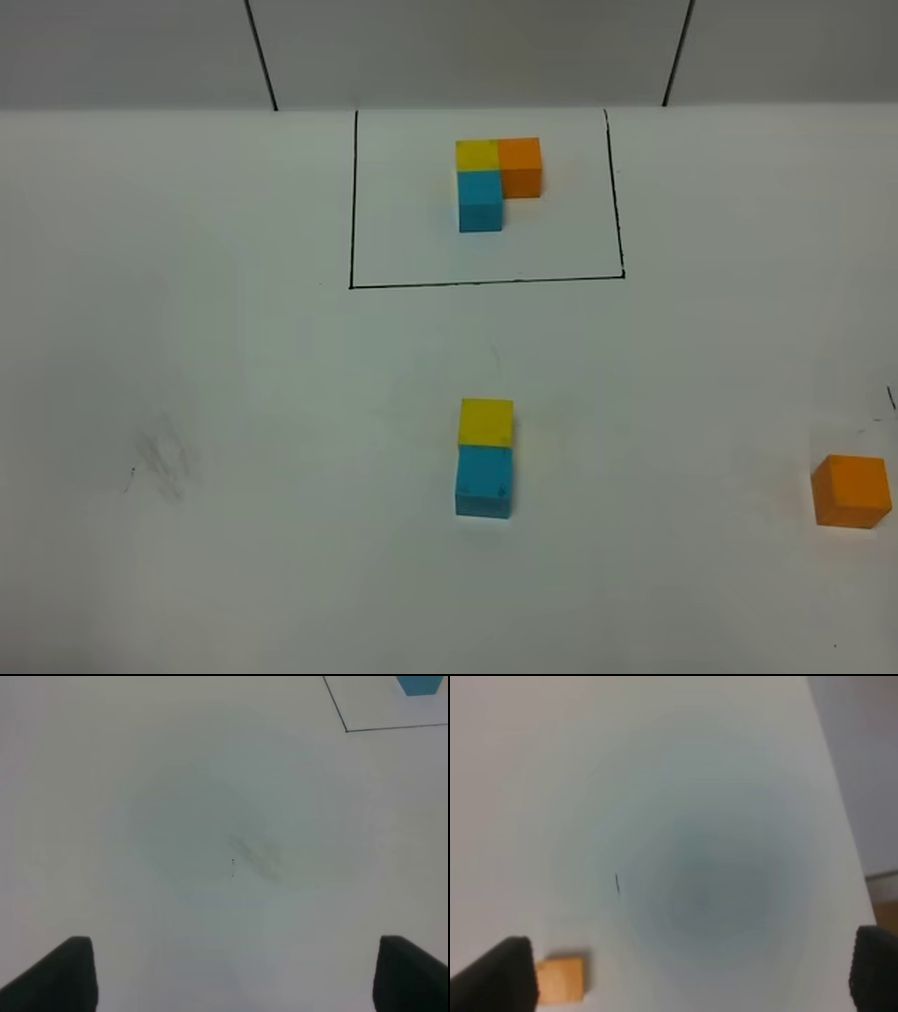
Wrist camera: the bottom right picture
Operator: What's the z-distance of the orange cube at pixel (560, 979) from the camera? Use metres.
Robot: around 0.382 m
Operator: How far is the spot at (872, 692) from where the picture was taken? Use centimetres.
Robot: around 56.8 cm
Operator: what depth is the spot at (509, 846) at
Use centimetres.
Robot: around 44.5 cm
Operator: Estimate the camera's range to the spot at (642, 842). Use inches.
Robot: around 18.4 in
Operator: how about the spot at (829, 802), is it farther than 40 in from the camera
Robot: nope
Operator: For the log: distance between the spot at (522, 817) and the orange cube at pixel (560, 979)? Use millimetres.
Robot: around 177 mm
